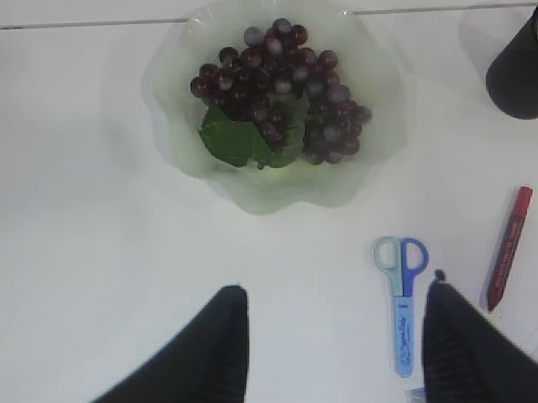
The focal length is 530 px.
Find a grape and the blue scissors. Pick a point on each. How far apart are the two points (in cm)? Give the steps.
Grape: pixel (253, 35), depth ≈ 47.6 cm
Blue scissors: pixel (398, 270), depth ≈ 49.7 cm
Offset across the image ≈ 25.0 cm
Depth offset = 49.7 − 47.6 = 2.1 cm
Straight-line distance = √(offset across the image² + depth offset²) = √(25.0² + 2.1²) = 25.1 cm
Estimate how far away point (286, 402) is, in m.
0.454
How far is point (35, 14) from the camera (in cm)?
52.4
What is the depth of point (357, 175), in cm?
48.6
